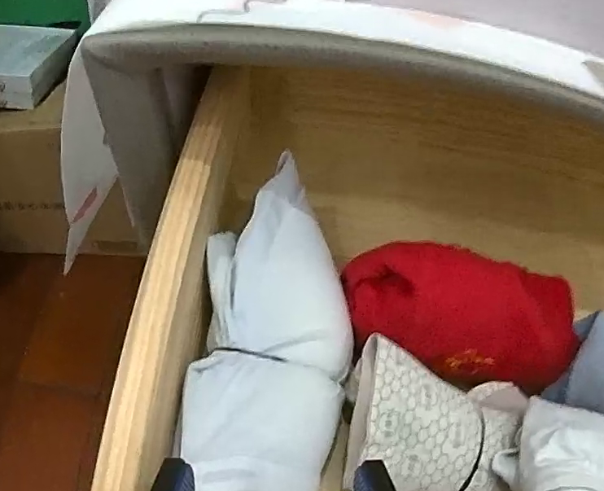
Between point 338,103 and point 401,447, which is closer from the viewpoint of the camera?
point 401,447

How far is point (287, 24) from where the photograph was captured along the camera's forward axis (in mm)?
164

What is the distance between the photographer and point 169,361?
6.70 inches

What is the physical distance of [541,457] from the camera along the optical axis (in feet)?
0.498

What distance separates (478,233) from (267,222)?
0.481 ft

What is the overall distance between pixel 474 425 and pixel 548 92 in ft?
0.429

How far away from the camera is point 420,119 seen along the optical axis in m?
0.332

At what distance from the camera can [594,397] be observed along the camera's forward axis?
0.646 ft

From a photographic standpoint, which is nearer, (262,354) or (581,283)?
(262,354)

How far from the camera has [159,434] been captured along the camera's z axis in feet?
0.520

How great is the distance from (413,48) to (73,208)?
8.25 inches

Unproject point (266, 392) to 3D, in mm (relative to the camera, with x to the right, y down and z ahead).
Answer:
(-13, 56, 183)

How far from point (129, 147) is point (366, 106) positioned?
6.82 inches

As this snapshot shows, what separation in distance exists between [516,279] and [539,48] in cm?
10.7

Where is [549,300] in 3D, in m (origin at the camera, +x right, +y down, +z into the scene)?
(0.124, 0.023, 0.228)

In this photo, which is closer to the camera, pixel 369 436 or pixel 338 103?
pixel 369 436

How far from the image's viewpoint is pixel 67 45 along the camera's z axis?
0.543 meters

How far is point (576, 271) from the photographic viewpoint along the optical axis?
0.290 metres

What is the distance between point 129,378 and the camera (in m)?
0.155

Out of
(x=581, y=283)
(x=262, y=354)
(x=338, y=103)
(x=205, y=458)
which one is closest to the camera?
(x=205, y=458)

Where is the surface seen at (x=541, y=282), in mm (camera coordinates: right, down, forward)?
(122, 14, 235)

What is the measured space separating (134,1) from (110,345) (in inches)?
19.57

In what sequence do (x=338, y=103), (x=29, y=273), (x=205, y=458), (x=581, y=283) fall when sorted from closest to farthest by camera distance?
1. (x=205, y=458)
2. (x=581, y=283)
3. (x=338, y=103)
4. (x=29, y=273)
